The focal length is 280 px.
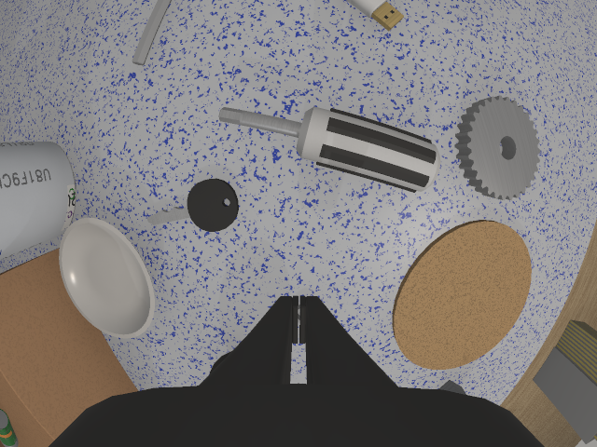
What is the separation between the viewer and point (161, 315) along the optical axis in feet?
0.497

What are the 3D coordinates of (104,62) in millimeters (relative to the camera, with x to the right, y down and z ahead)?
(-117, -97, 117)

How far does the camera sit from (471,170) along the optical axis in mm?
121

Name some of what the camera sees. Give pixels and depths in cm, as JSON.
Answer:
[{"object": "bowl", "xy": [106, 278], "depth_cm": 14.3}, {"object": "screwdriver", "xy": [354, 145], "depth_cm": 10.4}, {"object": "box", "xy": [49, 354], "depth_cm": 10.5}, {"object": "gear", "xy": [486, 147], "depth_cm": 11.2}, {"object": "coaster", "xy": [462, 295], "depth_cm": 14.0}, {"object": "key", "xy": [204, 207], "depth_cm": 13.2}]

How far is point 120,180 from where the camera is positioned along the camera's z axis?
133 millimetres

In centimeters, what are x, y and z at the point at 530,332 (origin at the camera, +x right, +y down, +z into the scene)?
(18.3, 8.7, 15.2)

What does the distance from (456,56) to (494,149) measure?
5.5cm

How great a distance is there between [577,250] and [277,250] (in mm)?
230

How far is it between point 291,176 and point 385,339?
0.110 m

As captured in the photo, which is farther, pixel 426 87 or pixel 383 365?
pixel 383 365

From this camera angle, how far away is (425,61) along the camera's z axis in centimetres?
11.6

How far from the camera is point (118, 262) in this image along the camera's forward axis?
0.140 metres

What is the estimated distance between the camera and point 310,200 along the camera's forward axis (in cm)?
13.4

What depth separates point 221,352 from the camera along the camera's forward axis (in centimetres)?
15.6

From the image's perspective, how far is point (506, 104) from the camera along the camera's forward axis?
0.107 meters

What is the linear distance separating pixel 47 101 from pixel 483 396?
1.342ft

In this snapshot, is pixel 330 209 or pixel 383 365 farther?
pixel 383 365
